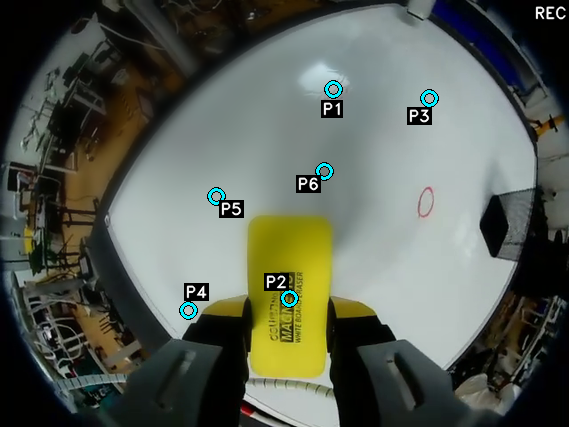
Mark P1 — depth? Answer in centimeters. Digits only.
18.0

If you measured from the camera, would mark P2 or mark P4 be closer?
mark P2

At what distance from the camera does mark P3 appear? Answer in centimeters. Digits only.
16.5

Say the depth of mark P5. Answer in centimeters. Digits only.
18.9

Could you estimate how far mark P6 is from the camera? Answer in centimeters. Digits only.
17.8

